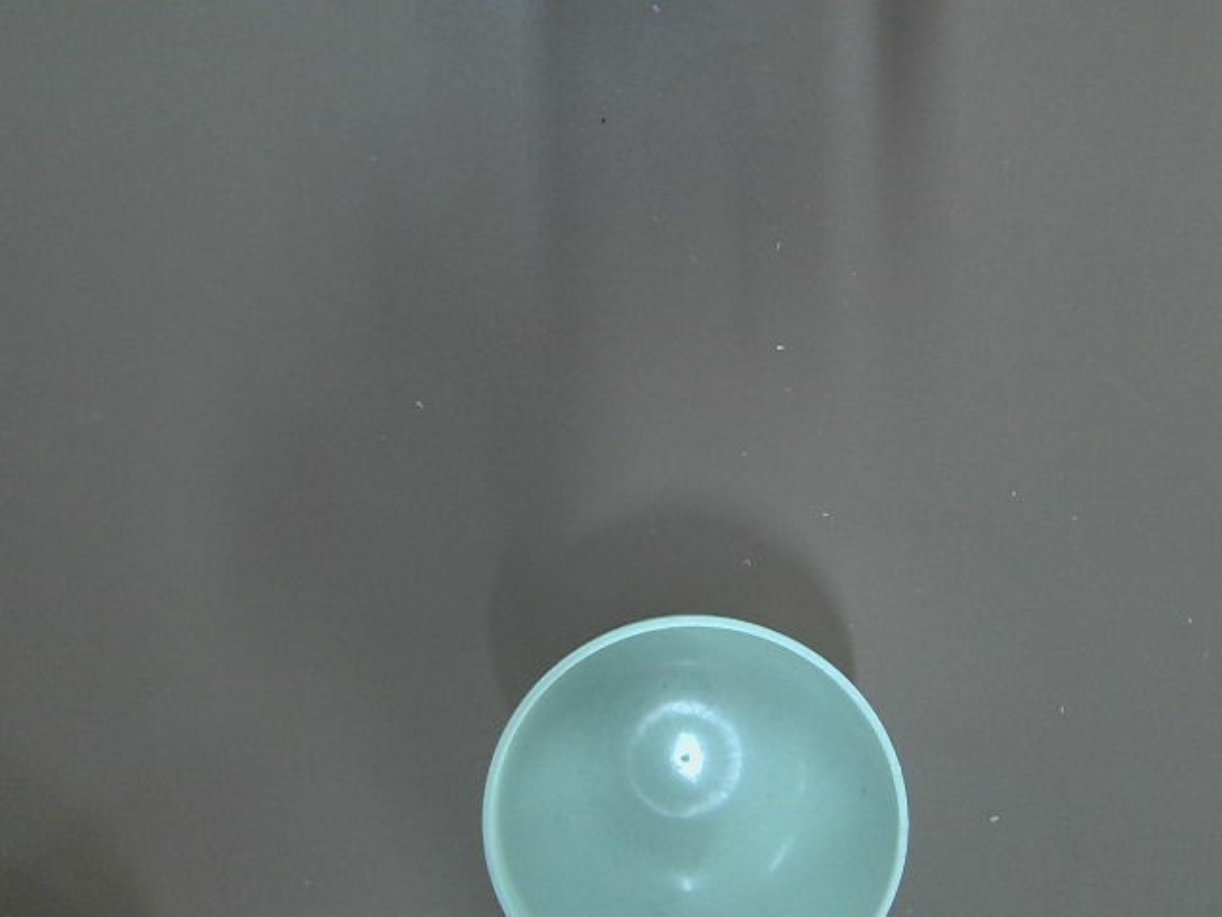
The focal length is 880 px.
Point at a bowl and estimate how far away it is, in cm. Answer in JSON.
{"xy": [694, 768], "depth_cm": 33.4}
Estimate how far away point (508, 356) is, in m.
0.329
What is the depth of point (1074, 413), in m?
0.326
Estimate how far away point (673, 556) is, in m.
0.333
